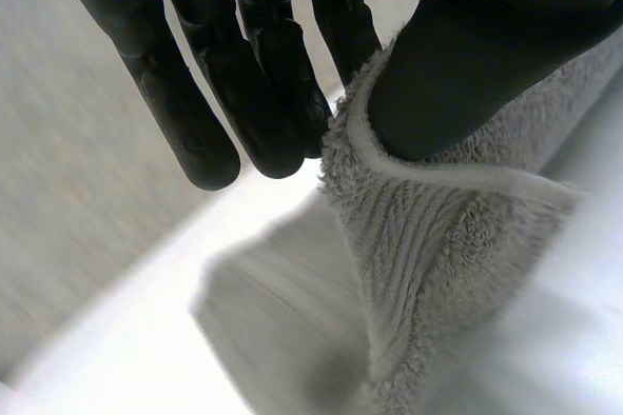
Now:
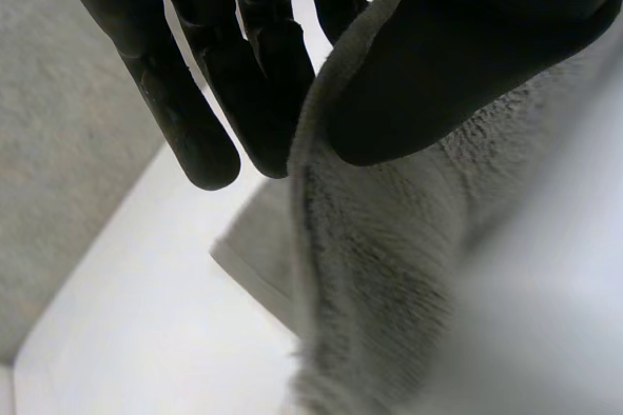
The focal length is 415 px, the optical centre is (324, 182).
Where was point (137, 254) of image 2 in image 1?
[145, 306]
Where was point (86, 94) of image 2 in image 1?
[155, 132]
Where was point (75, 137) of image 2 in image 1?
[133, 170]
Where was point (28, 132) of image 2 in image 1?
[93, 157]
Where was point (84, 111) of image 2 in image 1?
[149, 147]
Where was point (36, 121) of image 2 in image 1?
[102, 148]
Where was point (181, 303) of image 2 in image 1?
[151, 389]
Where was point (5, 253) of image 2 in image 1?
[38, 266]
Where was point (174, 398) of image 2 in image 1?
out of view
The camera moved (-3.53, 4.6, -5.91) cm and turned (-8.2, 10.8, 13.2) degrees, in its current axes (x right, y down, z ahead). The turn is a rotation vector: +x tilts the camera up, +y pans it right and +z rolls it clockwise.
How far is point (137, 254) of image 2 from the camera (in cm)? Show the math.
Same point in image 1: (145, 306)
Lens distortion: small
Corrected for the turn = (145, 306) rotated by (8.2, -10.8, -13.2) degrees = (83, 301)
Disparity in x = 83 - 137 = -54 px
Pixels from centre = 83 - 324 = -241 px
Depth = (focal length · move right - pixels from centre · move ahead) / disparity = (415 · (-3.53) - (-241) · (-5.91)) / (-54) = (-1464.95 - 1424.31) / (-54) = -2889.26 / (-54) = 53.5 cm
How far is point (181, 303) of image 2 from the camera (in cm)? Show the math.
Same point in image 1: (151, 389)
Lens distortion: small
Corrected for the turn = (151, 389) rotated by (8.2, -10.8, -13.2) degrees = (115, 377)
Disparity in y = 377 - 303 = 74 px
Pixels from centre = 377 - 182 = 195 px
Depth = (focal length · move down - pixels from centre · move ahead) / disparity = (415 · 4.6 - 195 · (-5.91)) / 74 = (1909 - (-1152.45)) / 74 = 3061.45 / 74 = 41.4 cm
